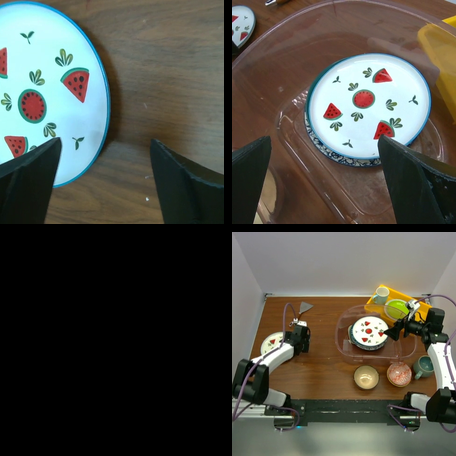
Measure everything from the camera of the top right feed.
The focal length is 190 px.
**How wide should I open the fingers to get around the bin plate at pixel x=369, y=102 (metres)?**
0.209 m.

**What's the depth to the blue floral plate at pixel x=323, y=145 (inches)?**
13.2 in.

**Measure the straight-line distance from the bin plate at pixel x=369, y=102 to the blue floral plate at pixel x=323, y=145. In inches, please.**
4.4 in.

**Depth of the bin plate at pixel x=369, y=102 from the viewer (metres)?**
0.325 m.

